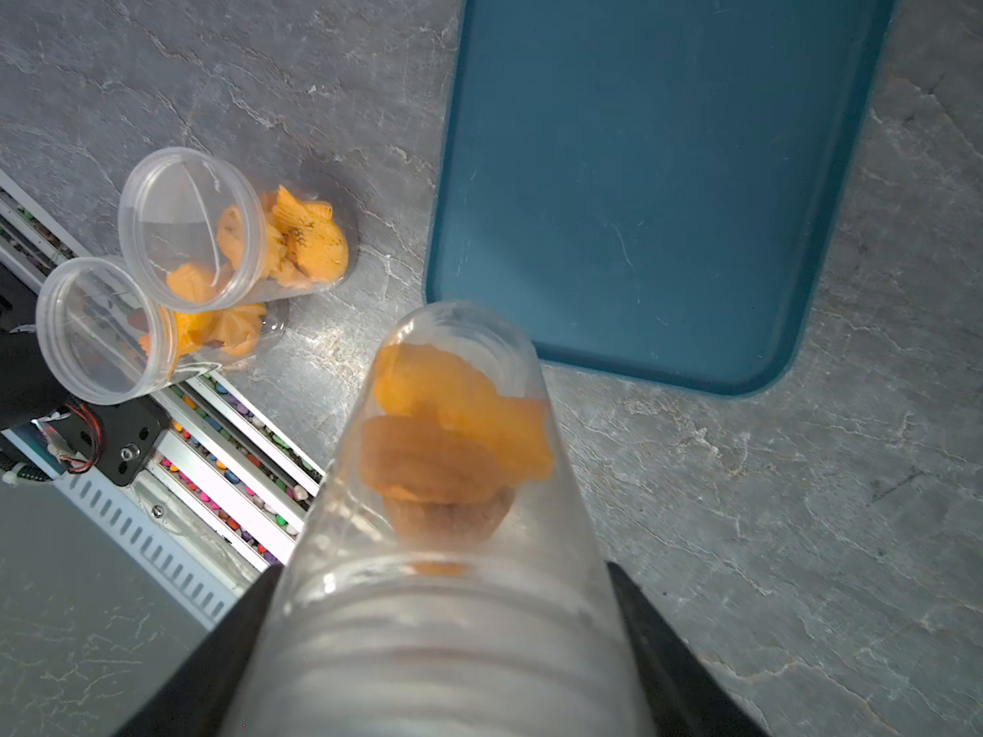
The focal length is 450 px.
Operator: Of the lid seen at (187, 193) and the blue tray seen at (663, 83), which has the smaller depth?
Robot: The lid.
